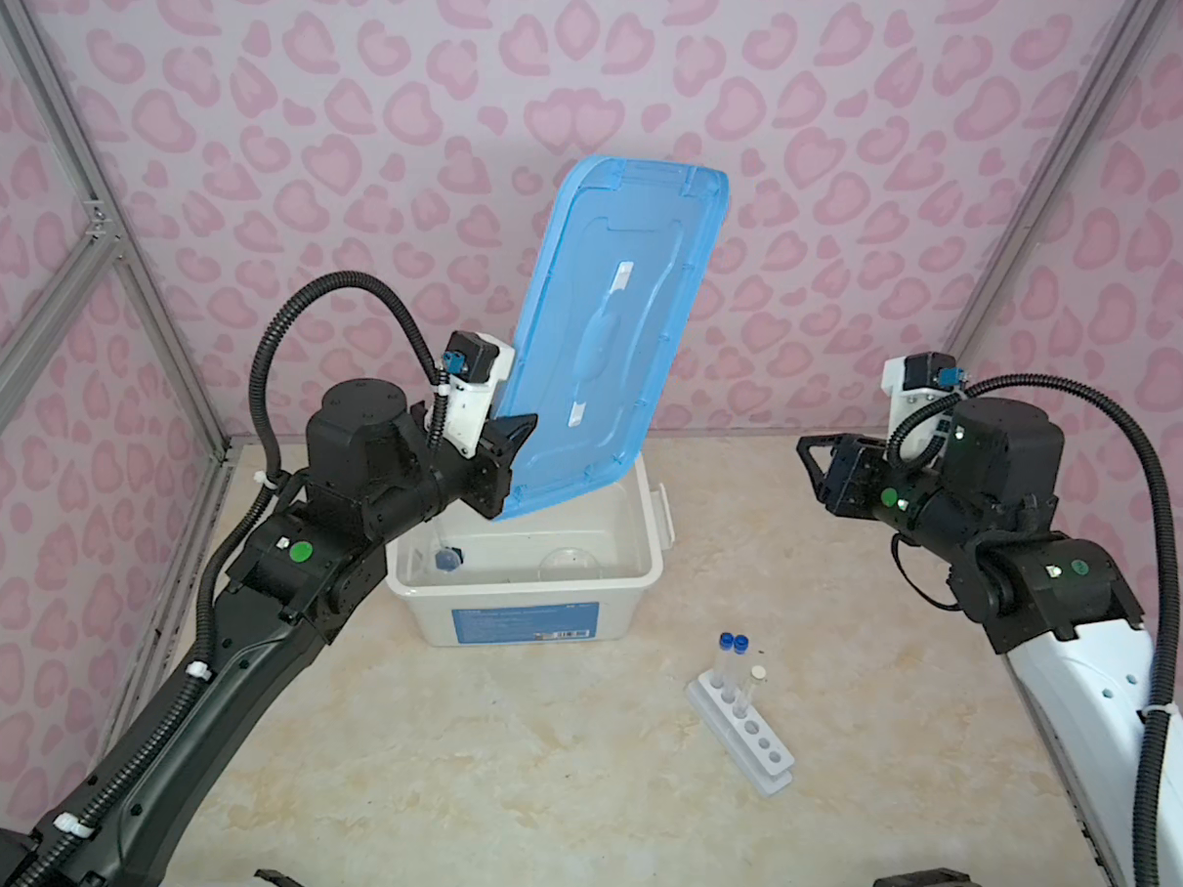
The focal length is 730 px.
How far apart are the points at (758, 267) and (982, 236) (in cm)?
29.8
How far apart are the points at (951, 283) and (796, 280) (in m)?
0.225
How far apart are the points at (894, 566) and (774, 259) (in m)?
0.574
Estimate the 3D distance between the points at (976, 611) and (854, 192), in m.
0.674
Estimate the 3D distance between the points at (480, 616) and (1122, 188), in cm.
89.9
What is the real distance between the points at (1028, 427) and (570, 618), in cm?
53.9
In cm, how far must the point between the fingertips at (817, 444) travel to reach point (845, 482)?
11.0
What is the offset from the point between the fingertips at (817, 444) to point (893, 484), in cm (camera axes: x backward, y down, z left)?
11.4, 4.0, -1.7
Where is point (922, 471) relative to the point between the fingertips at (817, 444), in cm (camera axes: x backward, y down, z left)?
12.0, 3.0, -3.8
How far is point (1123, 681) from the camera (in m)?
0.436
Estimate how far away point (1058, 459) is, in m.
0.489
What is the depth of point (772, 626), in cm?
100.2
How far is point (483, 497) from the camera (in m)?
0.596
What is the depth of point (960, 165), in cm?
92.3
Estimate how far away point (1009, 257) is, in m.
0.993
